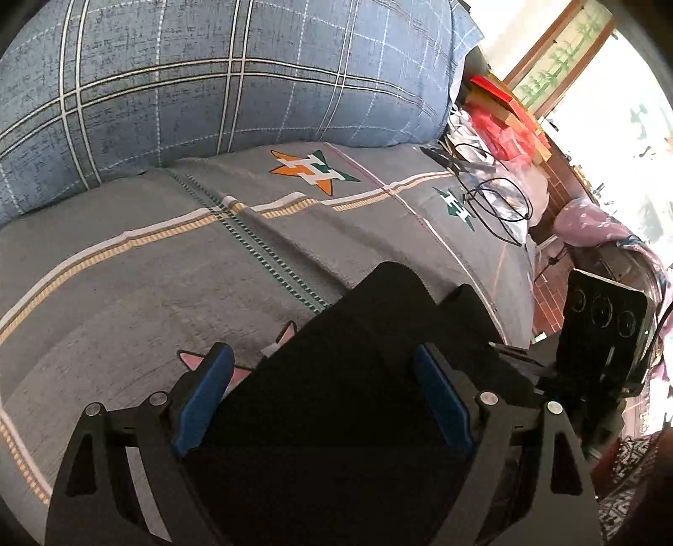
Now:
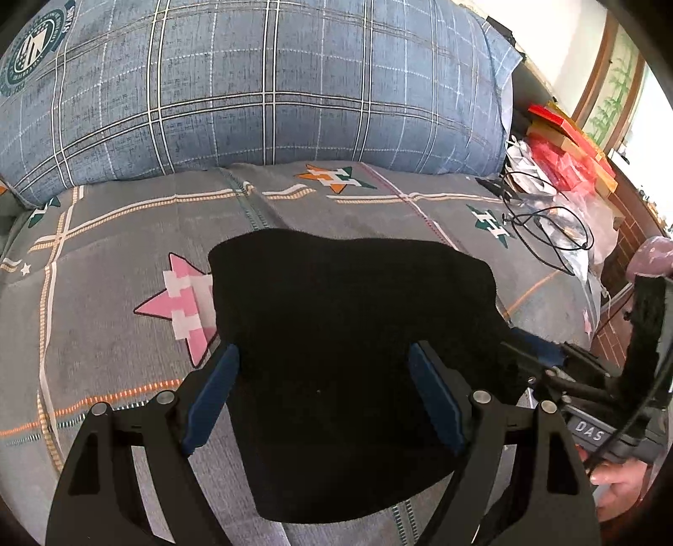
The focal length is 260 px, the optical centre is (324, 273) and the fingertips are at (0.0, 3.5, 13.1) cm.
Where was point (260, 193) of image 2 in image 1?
[252, 211]
